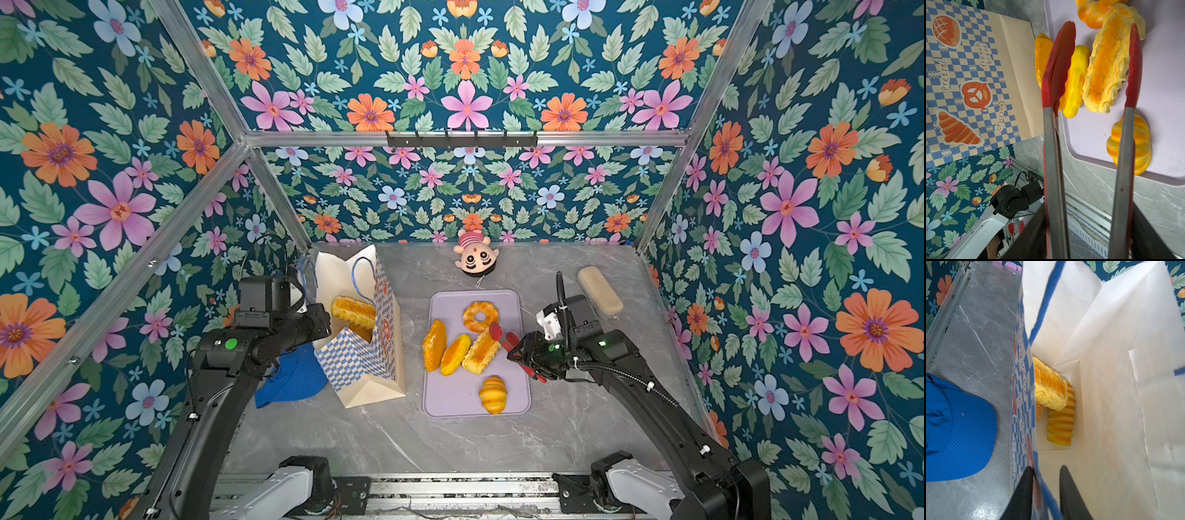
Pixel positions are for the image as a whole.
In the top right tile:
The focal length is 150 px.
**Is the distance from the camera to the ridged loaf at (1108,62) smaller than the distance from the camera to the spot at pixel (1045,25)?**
Yes.

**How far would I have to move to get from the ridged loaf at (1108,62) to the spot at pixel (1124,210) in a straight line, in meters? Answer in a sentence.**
The 3D distance between the ridged loaf at (1108,62) and the spot at pixel (1124,210) comes to 0.177 m.

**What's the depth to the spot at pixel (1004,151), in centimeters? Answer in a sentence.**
From where the picture was taken, the spot at pixel (1004,151) is about 80.8 cm away.

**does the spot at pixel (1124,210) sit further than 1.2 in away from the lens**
Yes.

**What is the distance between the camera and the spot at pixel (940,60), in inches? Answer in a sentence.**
The estimated depth of the spot at pixel (940,60) from the camera is 12.0 in.

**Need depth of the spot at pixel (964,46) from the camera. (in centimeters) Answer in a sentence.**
The range from the camera to the spot at pixel (964,46) is 32.3 cm.

